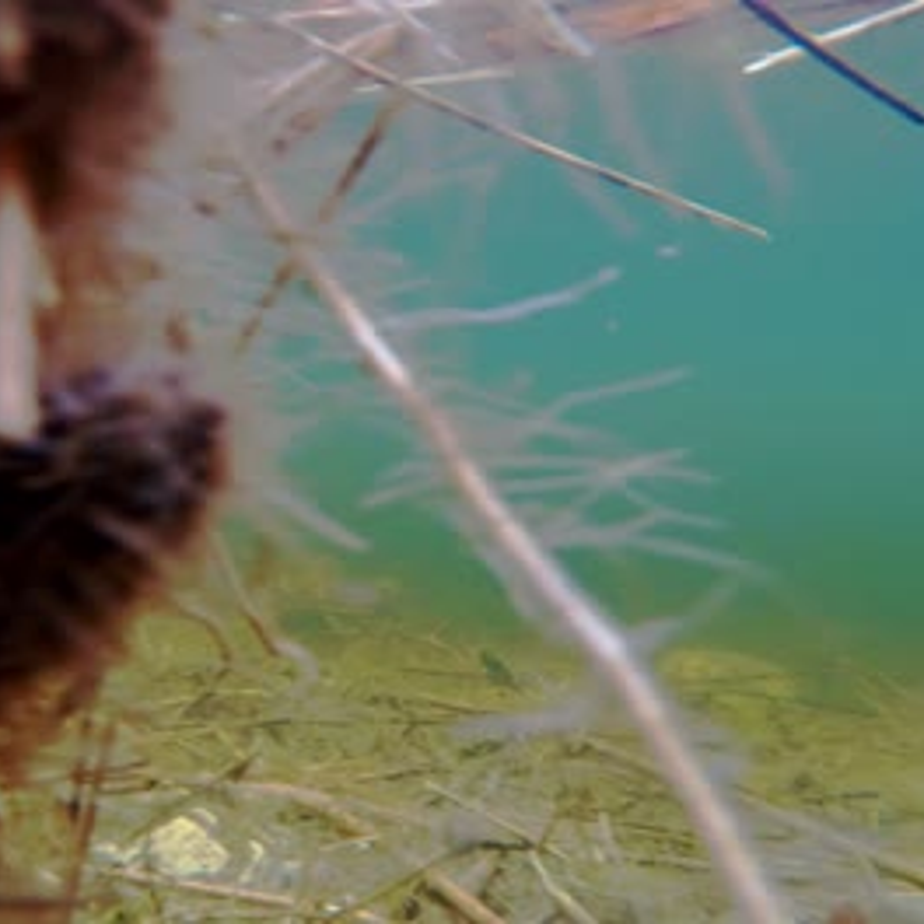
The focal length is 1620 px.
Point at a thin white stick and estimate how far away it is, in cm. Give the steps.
Pixel: (523, 138)
Endpoints: (264, 22), (764, 239)
Span in the image = sqrt((764 - 264)^2 + (239 - 22)^2) = 545 px
Actual span ≈ 16.0 cm
Depth = focal length * actual span / span in the image = 1620 * 16.0 / 545 = 47.6 cm
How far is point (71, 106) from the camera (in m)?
0.34
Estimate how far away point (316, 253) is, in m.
0.39
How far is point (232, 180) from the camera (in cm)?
41.3
